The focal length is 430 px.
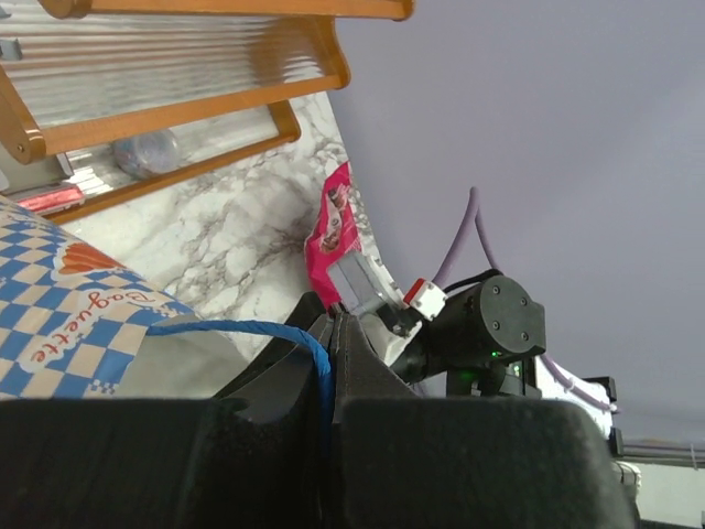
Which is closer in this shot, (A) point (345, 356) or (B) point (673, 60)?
(A) point (345, 356)

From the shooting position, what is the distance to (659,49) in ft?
2.126

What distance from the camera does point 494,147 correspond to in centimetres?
83.2

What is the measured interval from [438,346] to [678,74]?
634mm

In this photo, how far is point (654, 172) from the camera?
706 millimetres

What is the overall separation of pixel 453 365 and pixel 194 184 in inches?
18.26

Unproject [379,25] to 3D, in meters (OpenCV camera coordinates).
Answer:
(0.046, -0.496, 0.871)

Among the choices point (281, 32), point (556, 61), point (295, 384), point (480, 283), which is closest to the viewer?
point (295, 384)

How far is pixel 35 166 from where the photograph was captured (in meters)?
0.451

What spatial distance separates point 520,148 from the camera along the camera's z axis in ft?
2.650

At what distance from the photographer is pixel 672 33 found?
633 millimetres

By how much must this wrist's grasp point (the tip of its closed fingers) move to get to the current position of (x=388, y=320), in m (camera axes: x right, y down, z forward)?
(0.026, 0.011, 0.106)

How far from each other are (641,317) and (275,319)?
26.33 inches

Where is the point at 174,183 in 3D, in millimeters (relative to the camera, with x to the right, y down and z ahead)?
(-253, -120, 596)

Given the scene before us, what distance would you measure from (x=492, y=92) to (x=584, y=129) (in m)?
0.177

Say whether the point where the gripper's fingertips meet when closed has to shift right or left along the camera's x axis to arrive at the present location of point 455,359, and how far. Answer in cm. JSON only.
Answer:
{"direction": "right", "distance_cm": 8.3}

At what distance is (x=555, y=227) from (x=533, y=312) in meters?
0.577

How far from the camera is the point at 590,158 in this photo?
2.460 ft

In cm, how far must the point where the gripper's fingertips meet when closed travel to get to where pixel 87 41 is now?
39.3

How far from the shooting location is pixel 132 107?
41.6 centimetres

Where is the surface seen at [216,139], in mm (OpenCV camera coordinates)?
(-218, -203, 667)

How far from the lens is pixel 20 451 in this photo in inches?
1.21

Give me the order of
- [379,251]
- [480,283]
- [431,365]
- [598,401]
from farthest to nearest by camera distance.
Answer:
[379,251]
[598,401]
[431,365]
[480,283]

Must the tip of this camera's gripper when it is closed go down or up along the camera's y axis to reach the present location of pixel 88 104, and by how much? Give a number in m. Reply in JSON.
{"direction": "up", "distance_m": 0.163}

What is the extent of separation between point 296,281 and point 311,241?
0.138 m

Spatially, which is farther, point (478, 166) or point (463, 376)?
point (478, 166)
